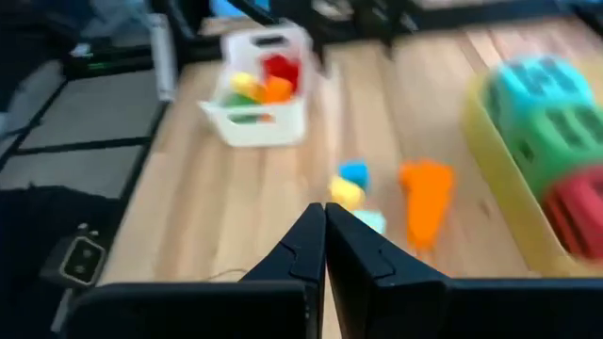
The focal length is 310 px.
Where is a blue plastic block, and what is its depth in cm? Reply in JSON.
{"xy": [352, 169], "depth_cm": 36.1}
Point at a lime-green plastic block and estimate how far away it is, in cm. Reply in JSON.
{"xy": [556, 142], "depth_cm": 28.2}
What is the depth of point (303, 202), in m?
0.380
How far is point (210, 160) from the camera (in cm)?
44.7
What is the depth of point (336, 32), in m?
0.577
